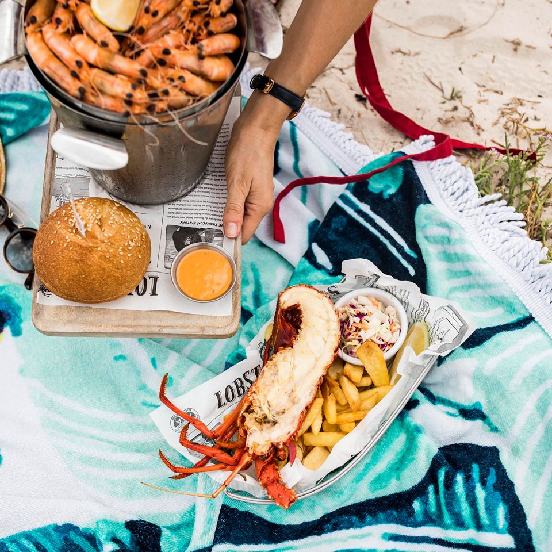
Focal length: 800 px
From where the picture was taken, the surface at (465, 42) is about 1060 millimeters away.
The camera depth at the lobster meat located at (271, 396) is 795 millimeters.
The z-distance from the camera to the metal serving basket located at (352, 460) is 833 millimeters.
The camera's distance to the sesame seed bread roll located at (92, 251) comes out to 729 millimeters.
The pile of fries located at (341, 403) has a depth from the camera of 823 millimeters.
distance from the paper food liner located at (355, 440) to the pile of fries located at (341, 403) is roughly 41 millimeters
